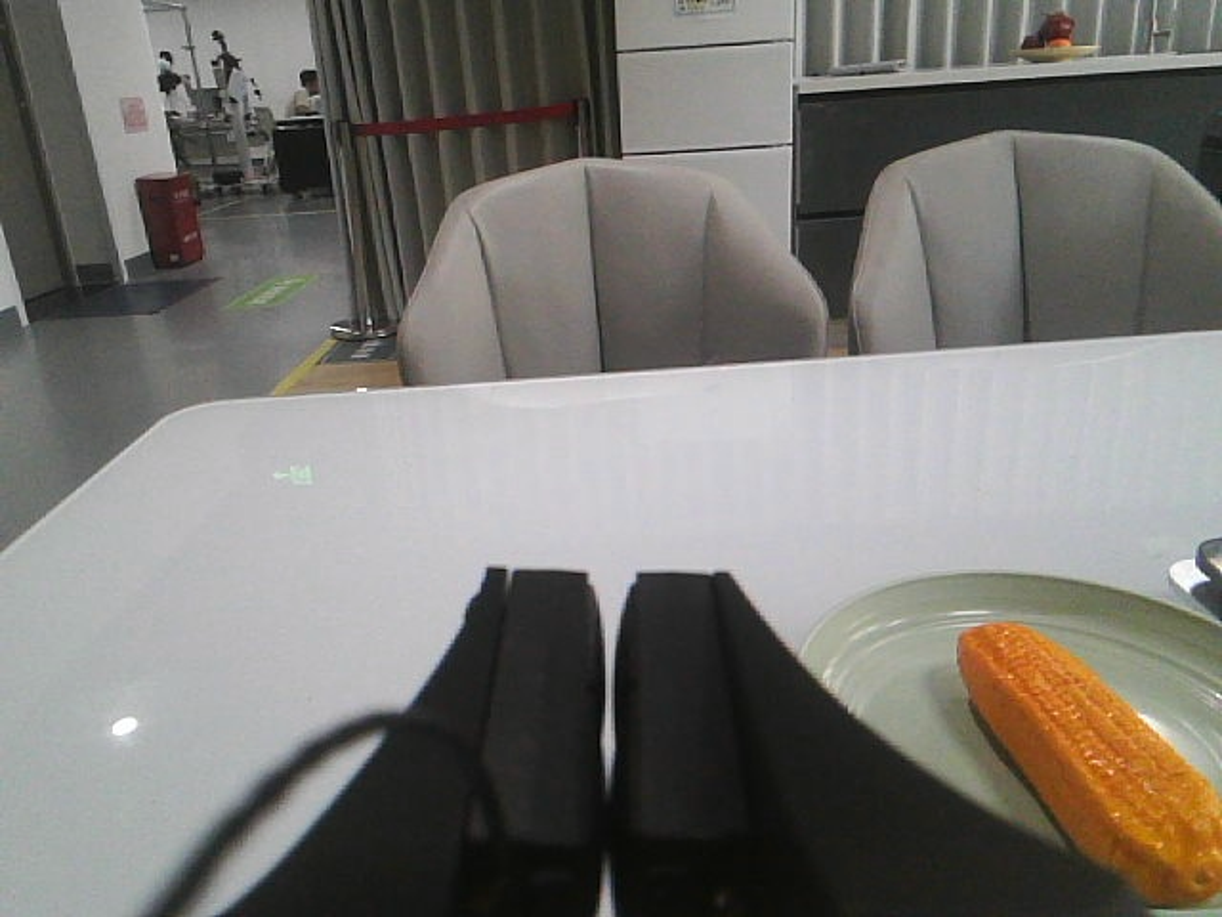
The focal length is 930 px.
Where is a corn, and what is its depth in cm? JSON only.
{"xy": [1138, 810], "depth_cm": 29.2}
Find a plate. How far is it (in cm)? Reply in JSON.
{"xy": [881, 650], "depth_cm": 42.0}
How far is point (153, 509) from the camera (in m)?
0.653
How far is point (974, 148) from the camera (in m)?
1.189
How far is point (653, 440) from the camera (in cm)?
71.9
